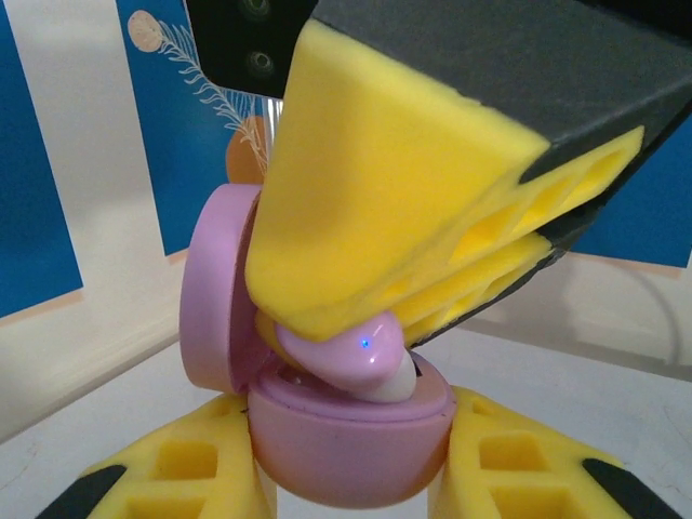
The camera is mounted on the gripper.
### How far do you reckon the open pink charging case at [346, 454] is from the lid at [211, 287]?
32 mm

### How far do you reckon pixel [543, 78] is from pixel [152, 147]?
642 mm

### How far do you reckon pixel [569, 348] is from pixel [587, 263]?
139 mm

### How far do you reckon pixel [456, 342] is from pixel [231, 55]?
571 mm

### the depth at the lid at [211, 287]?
63 mm

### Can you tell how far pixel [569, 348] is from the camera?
652 mm

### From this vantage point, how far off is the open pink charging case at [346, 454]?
63 mm

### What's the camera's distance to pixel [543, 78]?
50 mm

